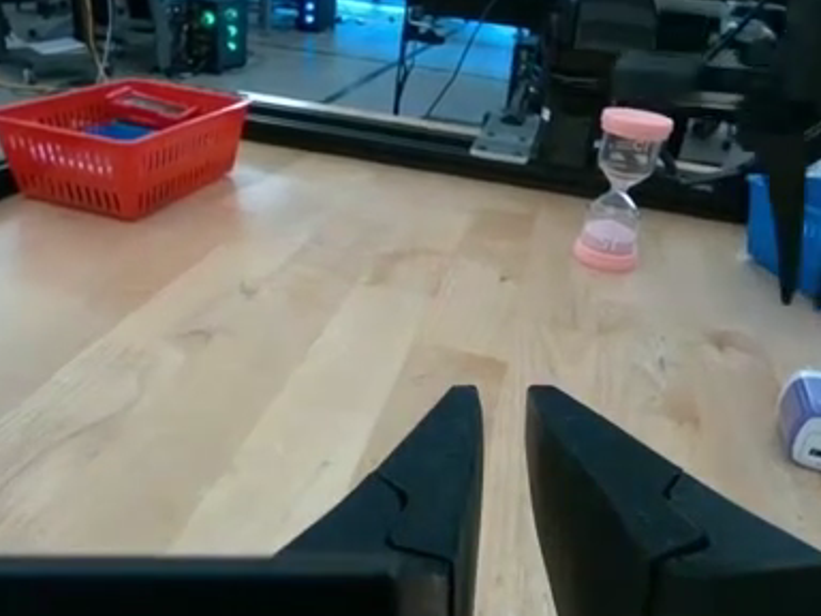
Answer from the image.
[request] Say whether the arm needs to shift left or right to align with the pink hourglass @ column 621, row 189.
[reply] Right
[request] How far does the arm still need to advance before the fingertips are even with the pink hourglass @ column 621, row 189?
[reply] 0.355 metres
